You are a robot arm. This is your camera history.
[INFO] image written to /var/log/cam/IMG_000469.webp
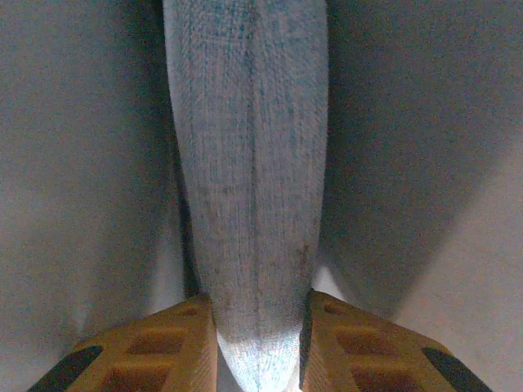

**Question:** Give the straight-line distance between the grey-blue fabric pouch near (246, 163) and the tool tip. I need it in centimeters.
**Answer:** About 4.9 centimetres

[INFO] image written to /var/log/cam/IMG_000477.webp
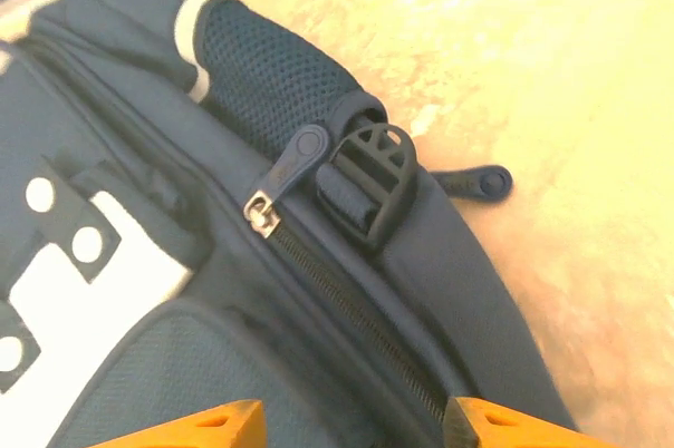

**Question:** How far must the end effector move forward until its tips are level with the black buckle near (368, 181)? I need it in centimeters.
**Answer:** About 6.3 centimetres

